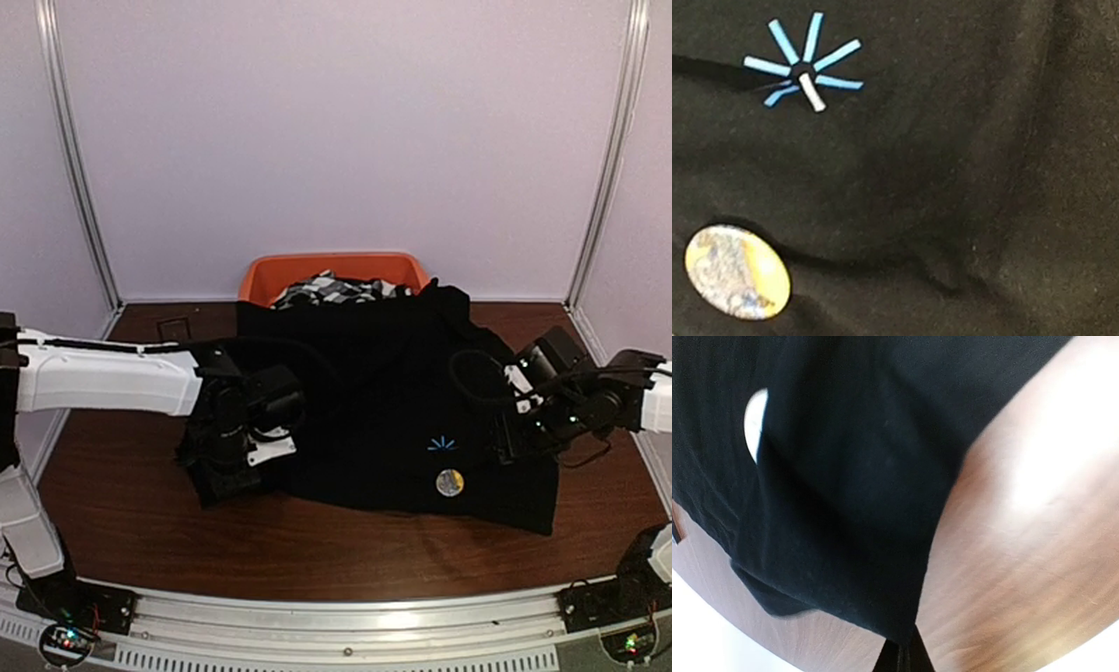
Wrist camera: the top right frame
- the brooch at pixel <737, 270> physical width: 4.3 centimetres
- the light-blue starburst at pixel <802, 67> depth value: 19.6 centimetres
